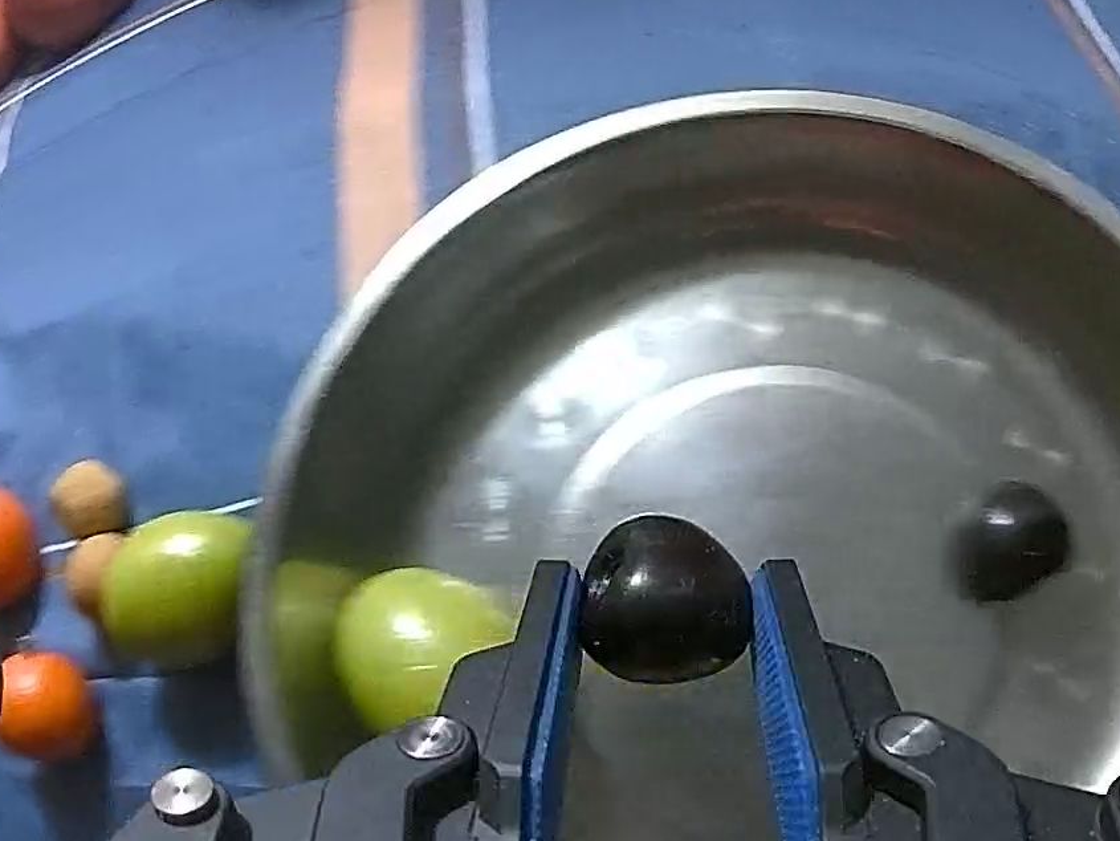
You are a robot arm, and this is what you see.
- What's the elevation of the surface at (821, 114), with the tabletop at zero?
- around 1.1 inches
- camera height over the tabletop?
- around 7.3 inches
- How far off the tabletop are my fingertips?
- around 2.1 inches
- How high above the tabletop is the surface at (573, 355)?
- around 0.0 inches
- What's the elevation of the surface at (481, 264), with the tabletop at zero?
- around 0.8 inches
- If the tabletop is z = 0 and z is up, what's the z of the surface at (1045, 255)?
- around 0.7 inches
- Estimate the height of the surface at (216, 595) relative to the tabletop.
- around 0.8 inches
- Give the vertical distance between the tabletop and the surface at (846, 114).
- around 1.2 inches
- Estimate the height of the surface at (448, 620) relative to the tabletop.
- around 1.1 inches
